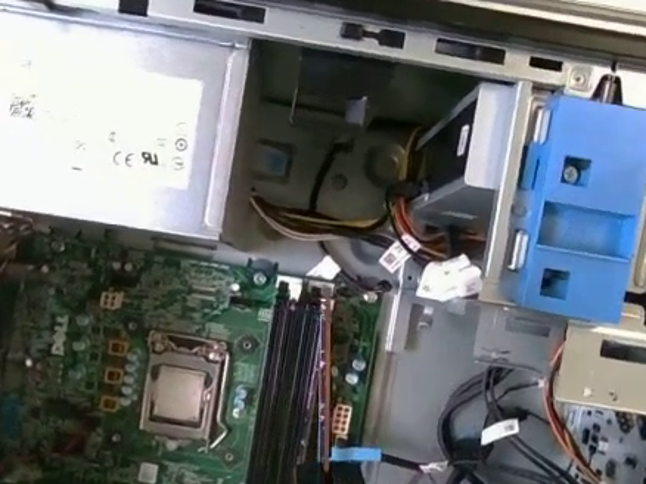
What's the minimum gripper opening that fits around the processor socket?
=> 0.050 m
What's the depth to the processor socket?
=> 0.375 m
